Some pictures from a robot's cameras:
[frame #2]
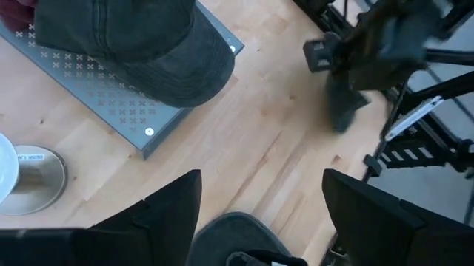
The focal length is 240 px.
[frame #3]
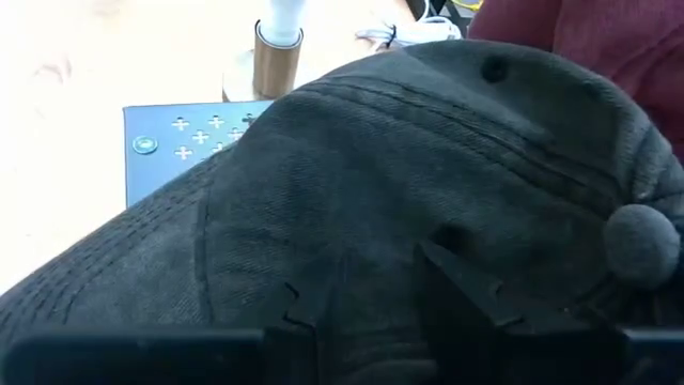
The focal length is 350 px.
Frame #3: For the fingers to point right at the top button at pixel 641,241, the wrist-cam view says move up.
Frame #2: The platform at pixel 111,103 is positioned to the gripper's left.
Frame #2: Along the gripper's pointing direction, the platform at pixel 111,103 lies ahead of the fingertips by 18.5 cm.
